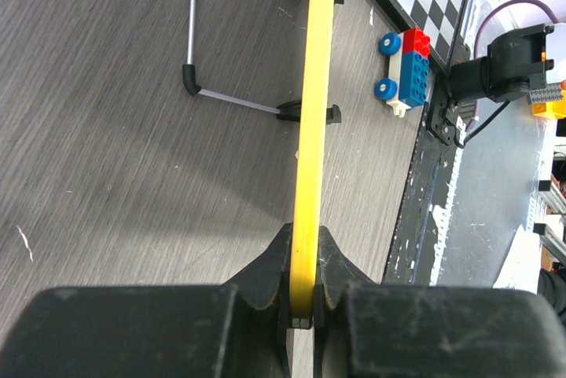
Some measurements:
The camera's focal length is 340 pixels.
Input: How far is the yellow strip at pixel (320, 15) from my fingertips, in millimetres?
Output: 87 mm.
